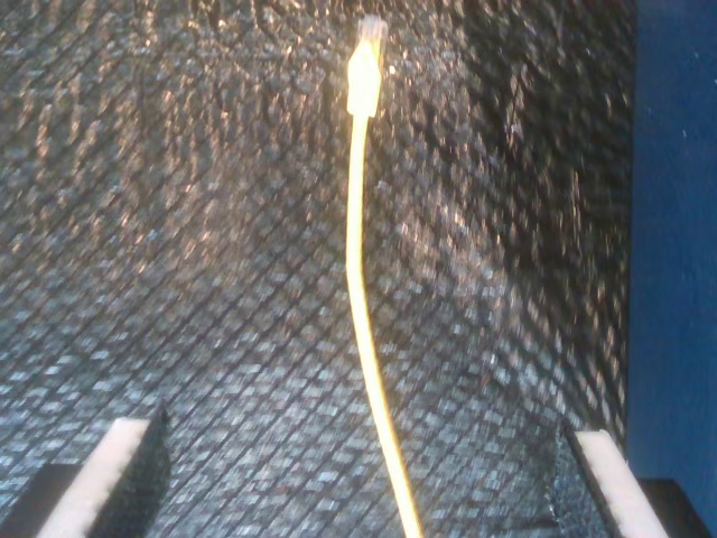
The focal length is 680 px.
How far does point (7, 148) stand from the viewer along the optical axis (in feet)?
0.894

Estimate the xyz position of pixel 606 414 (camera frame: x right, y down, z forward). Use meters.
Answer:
(0.102, 0.063, 0.293)

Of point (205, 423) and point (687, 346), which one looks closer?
point (205, 423)

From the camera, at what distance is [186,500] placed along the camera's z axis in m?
0.277

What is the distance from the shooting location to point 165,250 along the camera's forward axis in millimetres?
278

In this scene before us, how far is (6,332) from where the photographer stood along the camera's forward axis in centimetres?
27.3

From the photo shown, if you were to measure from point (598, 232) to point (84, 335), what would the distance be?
0.714ft

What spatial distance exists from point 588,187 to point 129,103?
19.4 cm

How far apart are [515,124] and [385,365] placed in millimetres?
116

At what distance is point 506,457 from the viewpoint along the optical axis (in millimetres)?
288

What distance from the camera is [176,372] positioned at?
278mm

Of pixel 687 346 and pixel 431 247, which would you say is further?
pixel 687 346

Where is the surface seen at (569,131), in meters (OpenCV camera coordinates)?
(0.087, -0.058, 0.293)

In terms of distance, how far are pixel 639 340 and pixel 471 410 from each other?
0.345ft

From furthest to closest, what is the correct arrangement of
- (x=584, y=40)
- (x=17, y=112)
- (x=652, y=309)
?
(x=652, y=309) → (x=584, y=40) → (x=17, y=112)

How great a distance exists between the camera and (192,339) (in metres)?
0.279

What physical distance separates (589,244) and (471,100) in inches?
3.15

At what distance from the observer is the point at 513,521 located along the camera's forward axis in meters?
0.287

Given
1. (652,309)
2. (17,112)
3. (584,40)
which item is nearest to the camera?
(17,112)

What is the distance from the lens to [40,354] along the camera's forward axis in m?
0.273

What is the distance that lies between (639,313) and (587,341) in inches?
2.34

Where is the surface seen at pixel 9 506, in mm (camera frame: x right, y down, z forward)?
(-141, 94, 270)

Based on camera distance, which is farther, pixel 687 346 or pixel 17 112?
pixel 687 346
